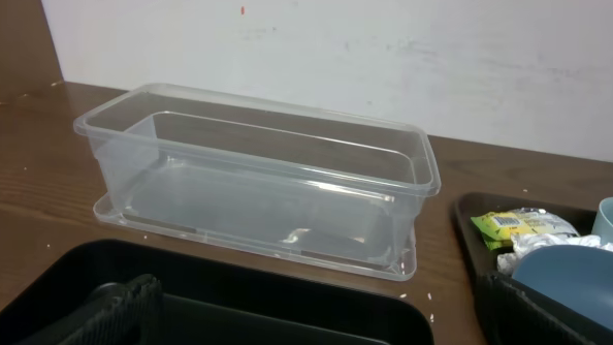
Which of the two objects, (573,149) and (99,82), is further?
(99,82)

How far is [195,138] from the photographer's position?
0.412 m

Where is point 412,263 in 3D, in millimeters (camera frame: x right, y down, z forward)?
(102, 88, 319)

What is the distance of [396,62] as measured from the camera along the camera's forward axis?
1.795 feet

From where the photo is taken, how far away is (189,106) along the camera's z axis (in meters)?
0.395

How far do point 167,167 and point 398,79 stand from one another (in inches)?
16.10

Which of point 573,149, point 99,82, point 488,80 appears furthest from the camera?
point 99,82

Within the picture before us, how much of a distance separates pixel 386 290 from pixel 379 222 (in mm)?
63

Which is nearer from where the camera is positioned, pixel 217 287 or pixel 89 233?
pixel 217 287

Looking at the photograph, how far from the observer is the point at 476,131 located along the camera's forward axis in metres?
0.590

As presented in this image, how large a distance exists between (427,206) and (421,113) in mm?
230

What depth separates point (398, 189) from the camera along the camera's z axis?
0.263 metres

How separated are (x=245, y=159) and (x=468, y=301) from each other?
235 mm

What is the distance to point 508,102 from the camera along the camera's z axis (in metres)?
0.557

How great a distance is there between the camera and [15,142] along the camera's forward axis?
1.517 feet

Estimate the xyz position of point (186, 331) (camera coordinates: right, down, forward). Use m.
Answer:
(-0.090, 0.118, 0.251)

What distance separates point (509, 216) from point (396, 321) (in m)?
0.217

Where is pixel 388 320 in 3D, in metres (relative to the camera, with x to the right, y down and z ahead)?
(0.061, 0.110, 0.246)

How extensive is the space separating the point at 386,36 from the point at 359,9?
5.9cm

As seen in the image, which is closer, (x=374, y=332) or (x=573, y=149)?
(x=374, y=332)

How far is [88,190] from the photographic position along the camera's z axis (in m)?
0.386

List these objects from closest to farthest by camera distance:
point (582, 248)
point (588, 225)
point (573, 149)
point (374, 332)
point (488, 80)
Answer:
point (374, 332) < point (582, 248) < point (588, 225) < point (488, 80) < point (573, 149)

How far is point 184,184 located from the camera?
1.028 feet
